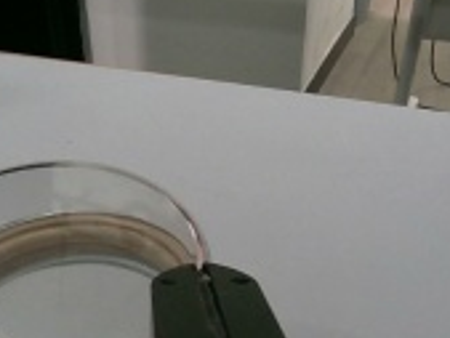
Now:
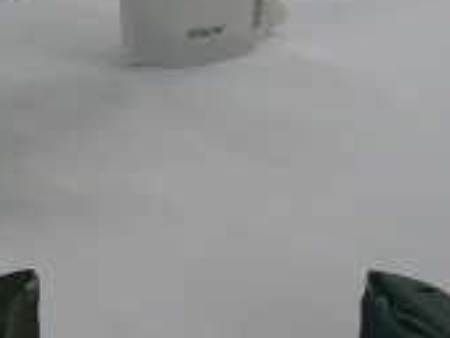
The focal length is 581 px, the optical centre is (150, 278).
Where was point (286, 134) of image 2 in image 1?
out of view
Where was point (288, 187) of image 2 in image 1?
out of view
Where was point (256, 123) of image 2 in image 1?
out of view
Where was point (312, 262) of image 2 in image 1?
out of view
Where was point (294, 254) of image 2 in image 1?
out of view
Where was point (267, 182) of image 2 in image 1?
out of view
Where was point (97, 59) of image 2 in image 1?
out of view
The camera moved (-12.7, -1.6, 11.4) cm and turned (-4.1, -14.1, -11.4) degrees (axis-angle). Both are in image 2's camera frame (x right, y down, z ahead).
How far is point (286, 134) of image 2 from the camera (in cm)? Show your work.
In image 1: out of view, so can't triangulate
Depth ≈ 26.0 cm
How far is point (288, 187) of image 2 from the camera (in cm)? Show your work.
In image 1: out of view, so can't triangulate
Depth ≈ 23.2 cm
